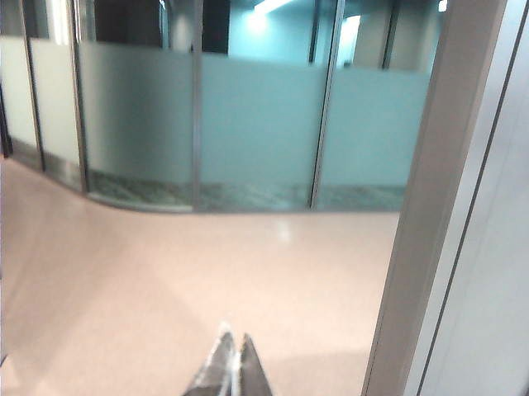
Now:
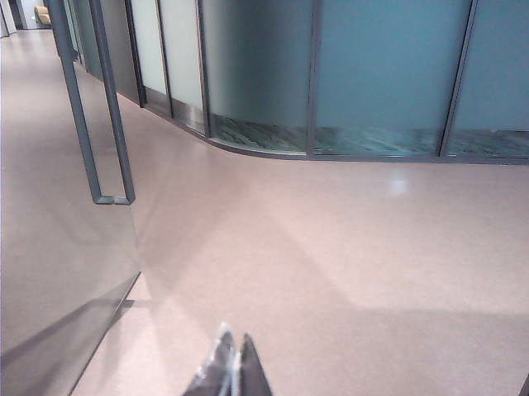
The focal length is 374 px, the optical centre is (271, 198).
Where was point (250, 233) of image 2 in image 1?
[134, 298]
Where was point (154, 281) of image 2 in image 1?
[23, 364]
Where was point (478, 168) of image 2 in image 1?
[342, 216]
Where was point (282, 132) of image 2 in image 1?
[167, 186]
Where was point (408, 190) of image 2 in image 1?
[286, 240]
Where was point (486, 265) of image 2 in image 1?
[349, 306]
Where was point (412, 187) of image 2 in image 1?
[289, 237]
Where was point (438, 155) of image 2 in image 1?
[310, 206]
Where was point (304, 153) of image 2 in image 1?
[190, 207]
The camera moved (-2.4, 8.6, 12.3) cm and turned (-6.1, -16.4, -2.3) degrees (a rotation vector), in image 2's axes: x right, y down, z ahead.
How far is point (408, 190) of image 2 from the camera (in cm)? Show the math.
Match in image 1: (286, 240)
Lens distortion: small
Corrected for the turn = (286, 240) rotated by (6.1, 16.4, 2.3) degrees = (396, 204)
Shift in y = 204 − 190 = 14 px
Pixels from centre = 204 − 198 = 6 px
Depth = (focal length × move down − pixels from centre × move ahead) ÷ shift = (374 × 8.6 − 6 × 12.3) ÷ 14 = (3216.4 − 73.8) ÷ 14 = 3142.6 ÷ 14 = 224.5 cm
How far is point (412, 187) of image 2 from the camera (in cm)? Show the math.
Match in image 1: (289, 237)
Lens distortion: small
Corrected for the turn = (289, 237) rotated by (6.1, 16.4, 2.3) degrees = (400, 201)
Shift in y = 201 − 187 = 14 px
Pixels from centre = 201 − 198 = 3 px
Depth = (focal length × move down − pixels from centre × move ahead) ÷ shift = (374 × 8.6 − 3 × 12.3) ÷ 14 = (3216.4 − 36.9) ÷ 14 = 3179.5 ÷ 14 = 227.1 cm
